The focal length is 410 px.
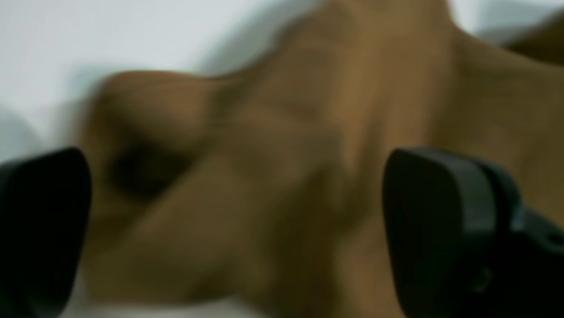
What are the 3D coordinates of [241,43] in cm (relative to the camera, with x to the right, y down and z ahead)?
(-1.7, -4.6, 17.0)

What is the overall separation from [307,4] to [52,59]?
0.11 m

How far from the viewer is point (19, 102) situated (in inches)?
6.28

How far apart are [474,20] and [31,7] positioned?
0.18 m

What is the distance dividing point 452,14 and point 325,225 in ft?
0.33

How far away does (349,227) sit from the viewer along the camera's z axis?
13.5 cm

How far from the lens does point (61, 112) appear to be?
0.525 feet

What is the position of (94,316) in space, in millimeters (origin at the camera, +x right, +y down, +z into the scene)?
(-72, 60, 147)

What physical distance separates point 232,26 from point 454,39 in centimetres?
8.5

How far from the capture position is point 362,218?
0.14m

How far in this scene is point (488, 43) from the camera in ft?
0.55

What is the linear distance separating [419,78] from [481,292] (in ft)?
0.29

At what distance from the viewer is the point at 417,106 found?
14.8cm

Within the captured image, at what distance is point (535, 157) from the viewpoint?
148mm

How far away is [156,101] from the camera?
0.13m

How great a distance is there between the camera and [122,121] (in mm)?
130

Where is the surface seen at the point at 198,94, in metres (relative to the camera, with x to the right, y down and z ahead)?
(-0.027, -0.021, 0.134)

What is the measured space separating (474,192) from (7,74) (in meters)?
0.17
